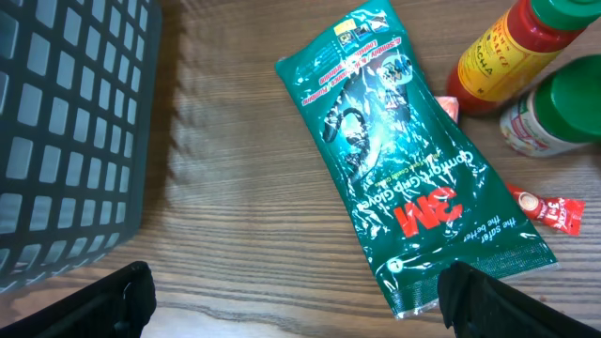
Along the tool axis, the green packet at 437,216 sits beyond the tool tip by 6.1 inches.
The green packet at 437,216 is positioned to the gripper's right.
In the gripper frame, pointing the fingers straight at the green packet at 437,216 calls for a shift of 4.8 inches to the right and 3.3 inches down.
